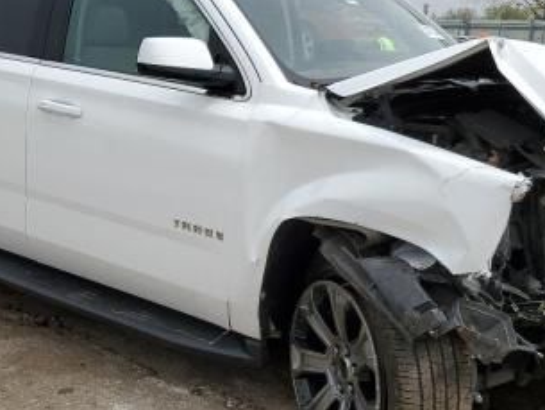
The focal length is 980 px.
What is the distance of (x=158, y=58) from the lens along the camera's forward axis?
12.1 feet

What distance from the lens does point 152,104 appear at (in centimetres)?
404

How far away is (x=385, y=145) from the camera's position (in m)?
3.35

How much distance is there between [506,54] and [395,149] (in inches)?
23.7

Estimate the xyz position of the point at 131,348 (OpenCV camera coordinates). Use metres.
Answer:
(-0.71, 0.72, 4.90)

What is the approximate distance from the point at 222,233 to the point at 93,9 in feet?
4.45

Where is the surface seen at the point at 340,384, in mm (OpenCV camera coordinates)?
(258, 678, 3697)

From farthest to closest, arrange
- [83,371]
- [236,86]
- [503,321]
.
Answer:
[83,371] → [236,86] → [503,321]

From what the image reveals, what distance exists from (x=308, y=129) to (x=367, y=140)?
27 cm

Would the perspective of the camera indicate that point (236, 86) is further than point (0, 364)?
No

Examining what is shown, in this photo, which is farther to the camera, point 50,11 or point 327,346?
point 50,11

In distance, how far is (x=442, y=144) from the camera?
3.62 m

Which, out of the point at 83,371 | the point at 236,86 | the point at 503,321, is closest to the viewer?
the point at 503,321

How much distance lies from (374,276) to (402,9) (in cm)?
198

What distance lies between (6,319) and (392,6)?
8.63 feet

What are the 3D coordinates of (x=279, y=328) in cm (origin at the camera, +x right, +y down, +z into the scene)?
(3, 49, 388)

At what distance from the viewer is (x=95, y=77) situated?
4.31m

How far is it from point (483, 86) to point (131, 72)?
1500mm

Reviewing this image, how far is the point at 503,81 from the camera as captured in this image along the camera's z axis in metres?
3.72

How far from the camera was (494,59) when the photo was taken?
3.53 meters

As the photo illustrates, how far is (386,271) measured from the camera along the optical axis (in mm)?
3304

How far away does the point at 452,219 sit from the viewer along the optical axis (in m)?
3.15

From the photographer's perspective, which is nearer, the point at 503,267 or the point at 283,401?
the point at 503,267
